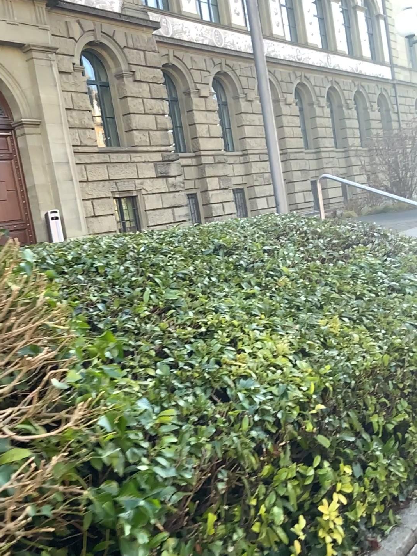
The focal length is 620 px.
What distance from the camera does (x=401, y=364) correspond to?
3278 mm

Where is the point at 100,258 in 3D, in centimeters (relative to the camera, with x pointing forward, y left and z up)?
(314, 55, 10)

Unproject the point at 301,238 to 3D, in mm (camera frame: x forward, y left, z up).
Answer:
(4391, -661, 281)

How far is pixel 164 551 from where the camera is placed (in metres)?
1.84

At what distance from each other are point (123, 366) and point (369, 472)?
4.10ft

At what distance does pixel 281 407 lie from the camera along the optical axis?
93.7 inches

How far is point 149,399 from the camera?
85.1 inches

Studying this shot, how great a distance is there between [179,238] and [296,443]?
1.76 m

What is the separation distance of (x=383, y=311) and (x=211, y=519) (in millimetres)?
1944

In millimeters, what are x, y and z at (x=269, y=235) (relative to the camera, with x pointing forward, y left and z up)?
(4293, -424, 295)

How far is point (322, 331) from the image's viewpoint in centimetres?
308

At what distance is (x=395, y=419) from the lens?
304 centimetres

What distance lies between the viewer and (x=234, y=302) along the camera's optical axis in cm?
304

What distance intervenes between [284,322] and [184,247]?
892mm

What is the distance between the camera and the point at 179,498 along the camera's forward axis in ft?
6.54

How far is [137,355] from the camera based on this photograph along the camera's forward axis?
242 centimetres

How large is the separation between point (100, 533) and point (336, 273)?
93.1 inches
